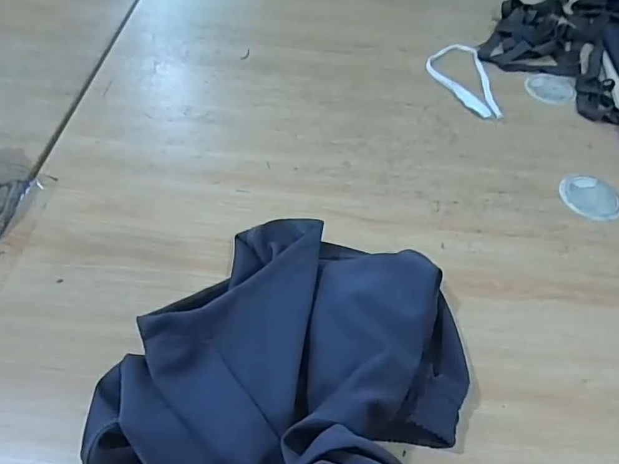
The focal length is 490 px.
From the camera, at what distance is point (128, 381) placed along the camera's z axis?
1.067 ft

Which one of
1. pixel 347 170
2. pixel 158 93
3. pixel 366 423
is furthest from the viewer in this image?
pixel 158 93

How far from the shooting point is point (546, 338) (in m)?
0.432

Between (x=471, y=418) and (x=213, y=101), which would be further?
(x=213, y=101)

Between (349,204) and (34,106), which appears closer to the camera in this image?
(349,204)

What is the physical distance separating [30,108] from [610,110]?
0.709m

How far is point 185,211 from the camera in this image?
0.500 m

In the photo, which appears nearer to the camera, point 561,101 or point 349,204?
point 349,204

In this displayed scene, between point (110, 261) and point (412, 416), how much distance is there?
29.7cm

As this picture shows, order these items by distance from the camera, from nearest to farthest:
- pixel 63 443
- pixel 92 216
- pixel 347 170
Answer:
1. pixel 63 443
2. pixel 92 216
3. pixel 347 170

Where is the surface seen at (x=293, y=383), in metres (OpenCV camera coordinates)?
(-0.011, 0.101, 0.327)

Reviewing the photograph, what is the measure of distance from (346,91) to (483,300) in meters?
0.324

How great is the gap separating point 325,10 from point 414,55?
0.538ft

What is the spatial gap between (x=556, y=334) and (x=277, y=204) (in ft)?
0.947

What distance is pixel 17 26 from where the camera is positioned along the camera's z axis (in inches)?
26.09

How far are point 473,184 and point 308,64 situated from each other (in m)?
0.282

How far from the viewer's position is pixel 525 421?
1.259ft

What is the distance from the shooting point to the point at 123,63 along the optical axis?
2.095ft

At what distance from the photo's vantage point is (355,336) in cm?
35.5

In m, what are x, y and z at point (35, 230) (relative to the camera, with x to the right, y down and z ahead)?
(-0.264, -0.002, 0.472)

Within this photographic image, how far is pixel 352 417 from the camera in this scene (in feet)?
0.996

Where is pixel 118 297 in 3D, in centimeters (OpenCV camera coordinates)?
(-16.9, 5.8, 43.5)

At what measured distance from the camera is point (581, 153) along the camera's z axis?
1.926 ft
